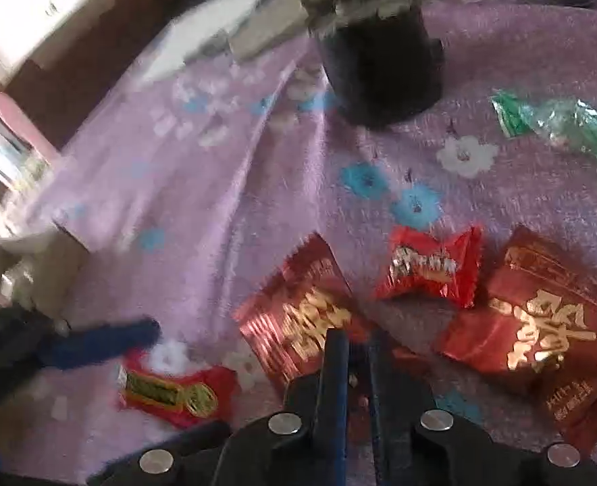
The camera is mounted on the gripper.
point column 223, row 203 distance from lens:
9.2 in
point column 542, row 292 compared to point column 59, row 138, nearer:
Point column 542, row 292
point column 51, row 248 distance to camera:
10.8 in
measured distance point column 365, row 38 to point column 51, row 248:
10.2 in
